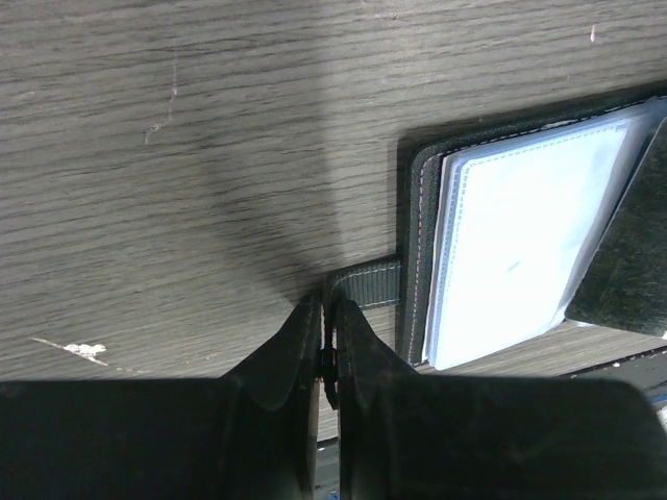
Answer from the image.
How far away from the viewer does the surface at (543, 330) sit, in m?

About 0.181 m.

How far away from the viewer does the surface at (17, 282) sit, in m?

About 0.117 m.

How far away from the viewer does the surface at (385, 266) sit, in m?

About 0.146 m.

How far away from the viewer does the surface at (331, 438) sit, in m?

About 0.218 m.

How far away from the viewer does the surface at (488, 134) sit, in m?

About 0.119 m.

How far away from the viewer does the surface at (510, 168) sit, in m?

About 0.121 m.

